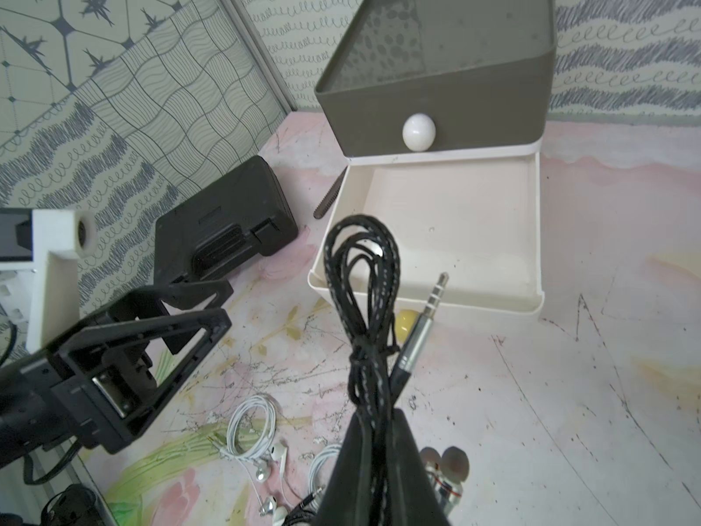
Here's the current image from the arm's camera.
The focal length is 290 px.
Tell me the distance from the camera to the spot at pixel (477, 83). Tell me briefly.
Roughly 21.5 cm.
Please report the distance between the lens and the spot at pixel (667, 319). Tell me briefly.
26.0 cm or so.
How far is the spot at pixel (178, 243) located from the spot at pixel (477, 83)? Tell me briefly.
~49.4 cm
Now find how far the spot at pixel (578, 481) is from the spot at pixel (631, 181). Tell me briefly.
Estimated: 32.5 cm.
